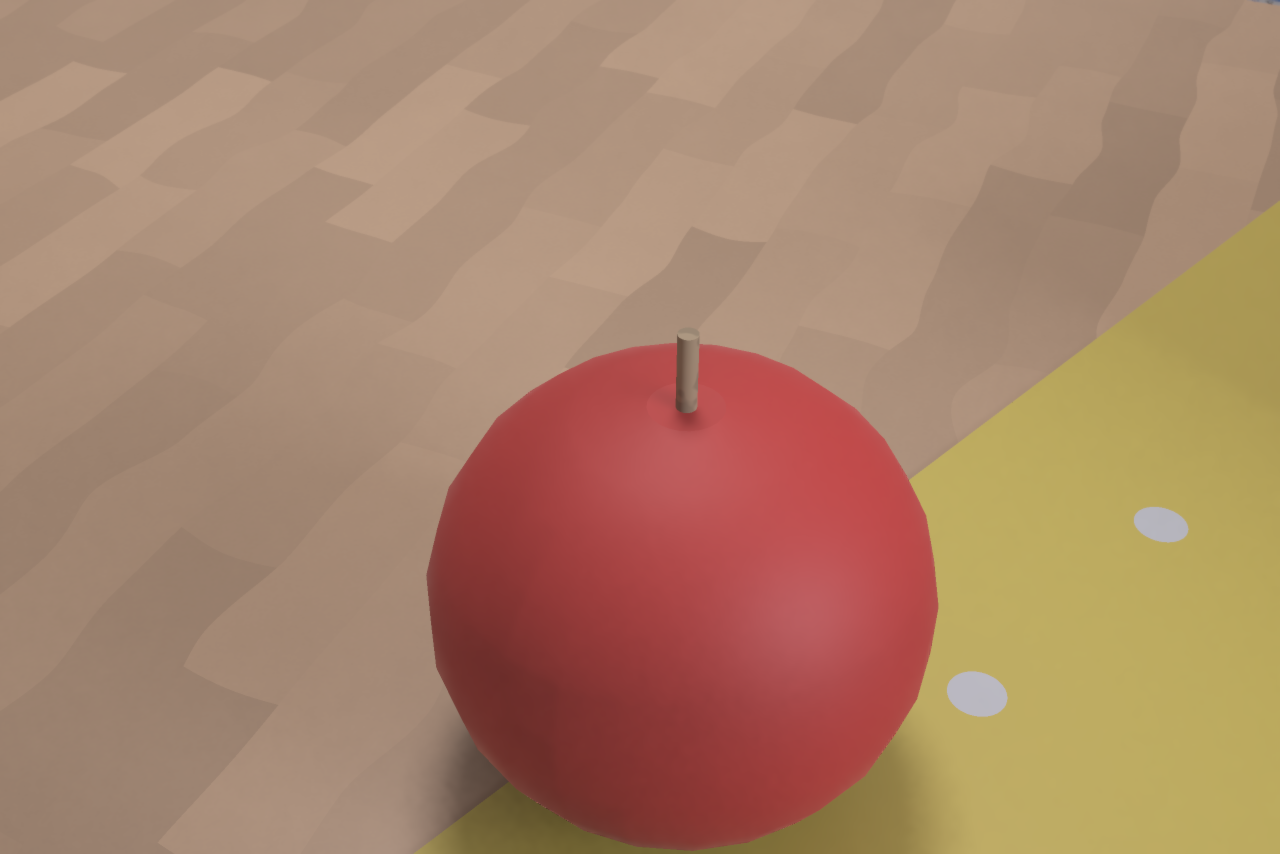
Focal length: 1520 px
1. Could you check if point (778, 385) is closer to the camera than 8 cm?
no
2. So is point (886, 693) further from the camera than 40 cm, would you say?
no
3. Distance to point (455, 432) exceeds distance to point (865, 489) by how much?
9.2 cm
4. Now determine: point (848, 577) or point (598, 853), which is farther from the camera?
point (598, 853)
5. What's the depth of point (693, 841) in this frame?
17.6 cm
6. How far would I have to move to get from point (693, 841) to point (886, 693) in a straight line?
2.8 cm
